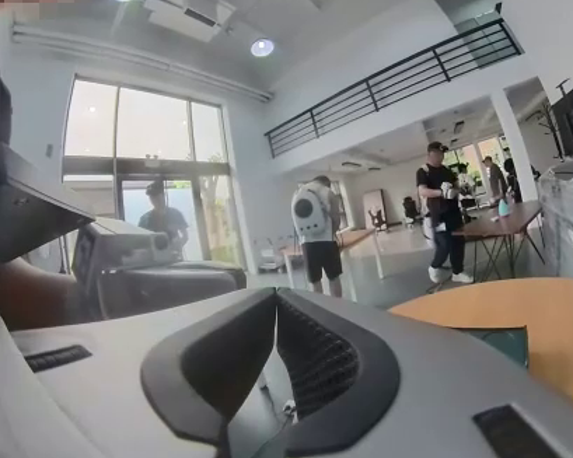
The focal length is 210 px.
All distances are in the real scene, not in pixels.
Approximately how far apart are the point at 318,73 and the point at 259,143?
260.6 cm

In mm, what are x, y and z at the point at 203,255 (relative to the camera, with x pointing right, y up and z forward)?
(-1954, -682, 4951)

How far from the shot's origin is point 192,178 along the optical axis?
472.2cm

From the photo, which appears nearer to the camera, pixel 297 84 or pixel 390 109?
pixel 390 109

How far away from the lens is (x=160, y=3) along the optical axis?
2.150 metres

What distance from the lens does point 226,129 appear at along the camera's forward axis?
5.196 meters

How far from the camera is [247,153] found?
5.518 m

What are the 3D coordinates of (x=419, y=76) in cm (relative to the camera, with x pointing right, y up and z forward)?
(283.8, 299.7, 322.0)

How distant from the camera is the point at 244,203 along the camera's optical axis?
213.01 inches

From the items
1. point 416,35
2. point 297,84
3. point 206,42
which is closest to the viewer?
point 416,35

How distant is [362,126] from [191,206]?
14.562ft

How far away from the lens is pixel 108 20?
215.8 centimetres

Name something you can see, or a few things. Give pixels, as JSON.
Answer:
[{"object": "box", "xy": [505, 343]}]

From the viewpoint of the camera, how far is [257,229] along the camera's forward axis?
560.1 centimetres

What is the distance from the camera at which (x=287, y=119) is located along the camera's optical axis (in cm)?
550.1

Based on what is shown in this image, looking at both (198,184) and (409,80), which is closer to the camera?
(409,80)

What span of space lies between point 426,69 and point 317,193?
382.6cm

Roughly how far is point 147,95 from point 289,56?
3964mm
